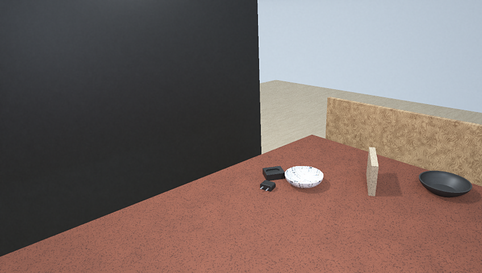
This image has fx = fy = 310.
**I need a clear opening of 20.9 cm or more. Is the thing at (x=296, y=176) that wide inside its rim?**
No.

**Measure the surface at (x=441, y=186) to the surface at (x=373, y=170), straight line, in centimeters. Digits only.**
23.5

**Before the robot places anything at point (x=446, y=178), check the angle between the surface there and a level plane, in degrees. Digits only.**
47

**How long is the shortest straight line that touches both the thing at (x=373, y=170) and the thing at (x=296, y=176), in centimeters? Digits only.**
12.9

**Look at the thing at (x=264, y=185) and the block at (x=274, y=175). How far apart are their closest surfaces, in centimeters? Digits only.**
2.7

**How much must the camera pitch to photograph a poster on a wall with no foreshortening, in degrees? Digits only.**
21

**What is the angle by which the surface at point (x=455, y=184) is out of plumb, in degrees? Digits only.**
49

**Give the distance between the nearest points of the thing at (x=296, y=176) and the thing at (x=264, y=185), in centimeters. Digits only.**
3.6

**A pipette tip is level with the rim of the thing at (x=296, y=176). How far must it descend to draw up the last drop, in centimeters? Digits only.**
2.9

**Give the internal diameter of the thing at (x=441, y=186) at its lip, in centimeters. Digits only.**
12.2

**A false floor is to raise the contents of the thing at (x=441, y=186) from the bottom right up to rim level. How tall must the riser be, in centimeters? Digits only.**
3.0

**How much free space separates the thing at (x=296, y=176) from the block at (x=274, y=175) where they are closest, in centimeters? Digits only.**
0.9

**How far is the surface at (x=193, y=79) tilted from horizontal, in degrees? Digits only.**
90

